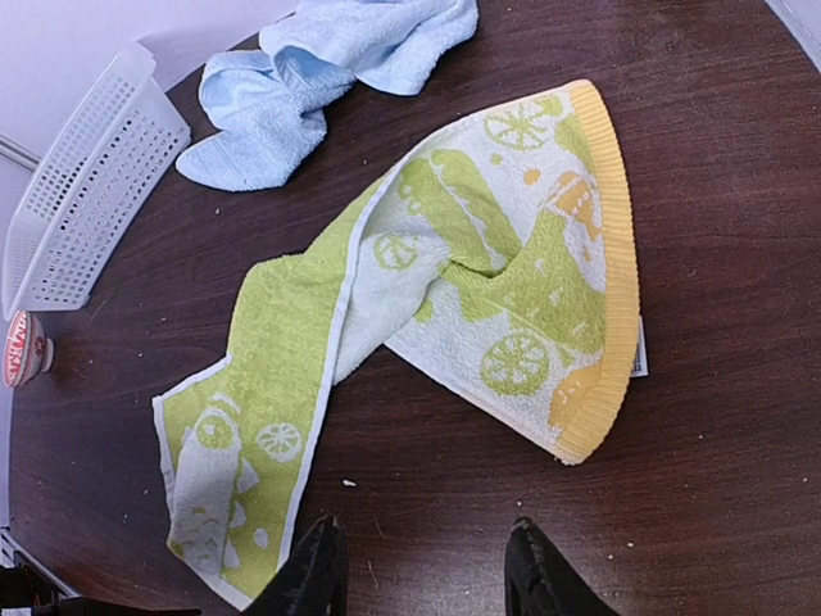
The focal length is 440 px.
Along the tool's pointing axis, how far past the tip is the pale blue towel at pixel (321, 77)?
Approx. 28.8 cm.
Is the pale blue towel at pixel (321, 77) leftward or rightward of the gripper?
From what I can see, left.
